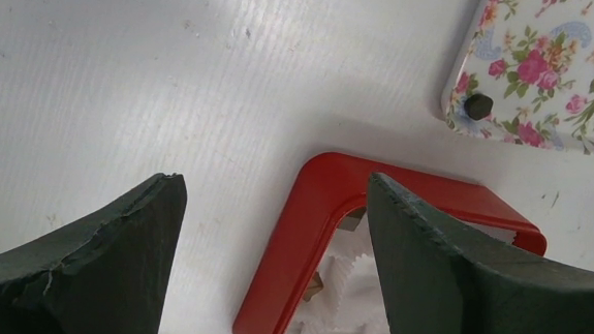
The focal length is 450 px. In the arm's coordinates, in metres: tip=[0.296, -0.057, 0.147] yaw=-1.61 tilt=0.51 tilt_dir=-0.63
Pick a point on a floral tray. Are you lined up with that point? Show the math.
Floral tray: at (582, 60)
Where the gripper would land: (209, 62)
Offset right in the image ≈ 0.274 m
Offset up in the image ≈ -0.020 m
Image right, in the arm's axes = (cos(yaw), sin(yaw)) = (cos(-1.61), sin(-1.61)) = (-0.039, -0.999)
Image up, in the arm's axes = (-sin(yaw), cos(yaw)) = (0.999, -0.039)
Move = offset right * image right + offset up * image up = 0.274 * (-0.039, -0.999) + (-0.020) * (0.999, -0.039) = (-0.031, -0.273) m
Target = tip + move = (0.296, -0.057) + (-0.031, -0.273) = (0.265, -0.330) m
Length of the move = sqrt((-0.031)^2 + (-0.273)^2) = 0.275 m
Lined up (within 0.02 m)? 0.275 >= 0.02, so no
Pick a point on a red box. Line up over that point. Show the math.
Red box: at (326, 194)
Where the gripper would land: (209, 62)
Offset right in the image ≈ 0.060 m
Offset up in the image ≈ -0.077 m
Image right, in the arm's axes = (cos(yaw), sin(yaw)) = (cos(-1.61), sin(-1.61)) = (-0.039, -0.999)
Image up, in the arm's axes = (-sin(yaw), cos(yaw)) = (0.999, -0.039)
Move = offset right * image right + offset up * image up = 0.060 * (-0.039, -0.999) + (-0.077) * (0.999, -0.039) = (-0.079, -0.057) m
Target = tip + move = (0.296, -0.057) + (-0.079, -0.057) = (0.217, -0.114) m
Length of the move = sqrt((-0.079)^2 + (-0.057)^2) = 0.097 m
Lined up before the move (within 0.02 m)? 0.097 >= 0.02, so no
